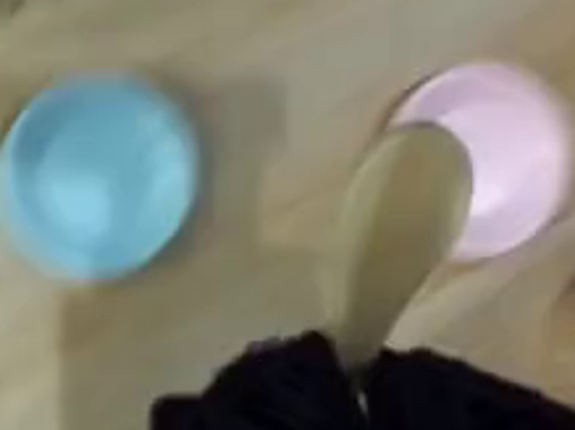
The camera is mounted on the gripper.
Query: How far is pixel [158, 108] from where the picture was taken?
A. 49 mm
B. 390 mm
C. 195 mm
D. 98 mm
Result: B
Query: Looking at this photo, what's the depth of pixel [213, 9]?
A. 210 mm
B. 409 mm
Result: B
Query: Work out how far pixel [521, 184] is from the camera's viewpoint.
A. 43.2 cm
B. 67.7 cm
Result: A
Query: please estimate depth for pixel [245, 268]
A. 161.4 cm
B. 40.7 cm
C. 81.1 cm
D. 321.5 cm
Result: B
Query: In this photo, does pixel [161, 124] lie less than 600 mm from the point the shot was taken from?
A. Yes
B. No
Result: A
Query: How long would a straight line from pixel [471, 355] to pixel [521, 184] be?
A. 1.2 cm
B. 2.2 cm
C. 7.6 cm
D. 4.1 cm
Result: C
